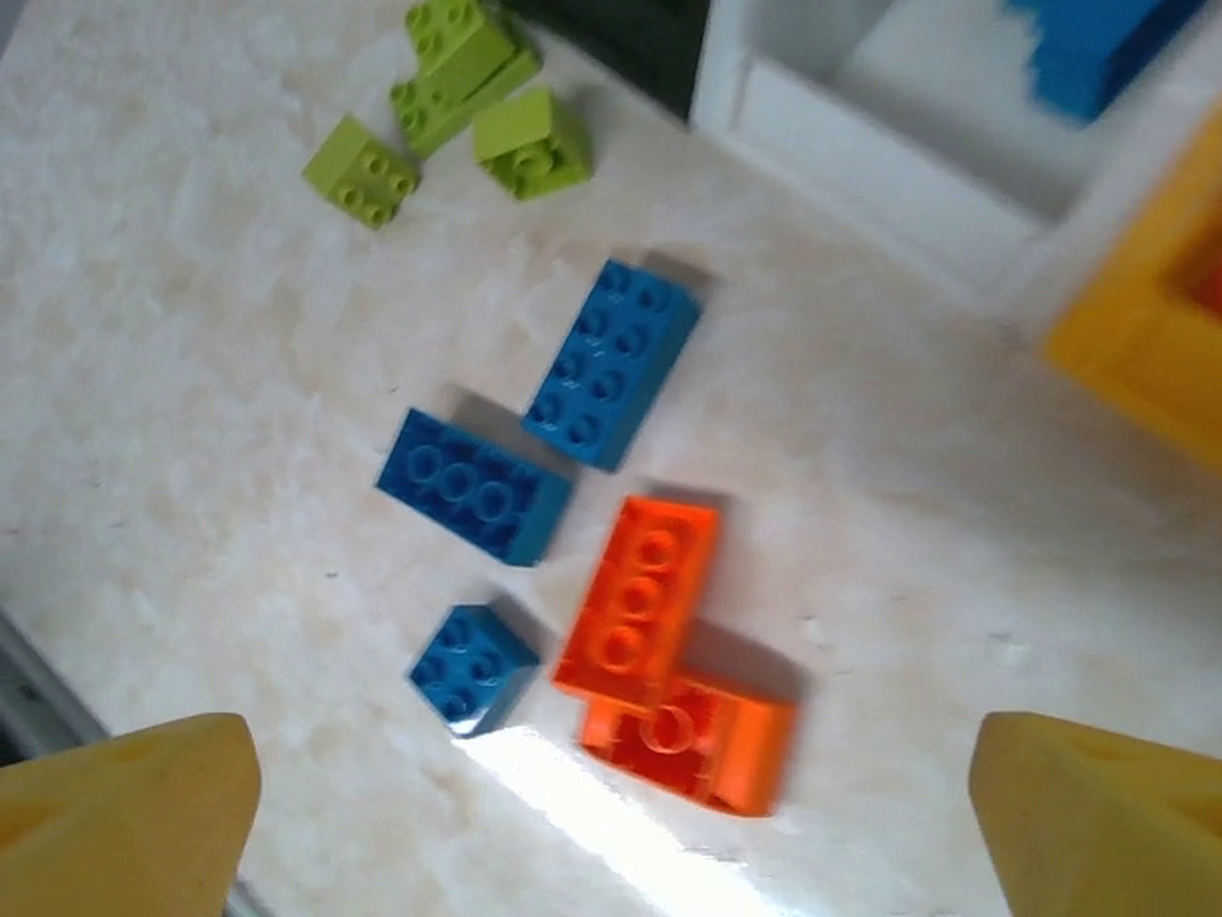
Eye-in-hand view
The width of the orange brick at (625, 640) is 3.2 centimetres.
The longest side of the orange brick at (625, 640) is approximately 6.4 centimetres.
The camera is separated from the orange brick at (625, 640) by 21.7 centimetres.
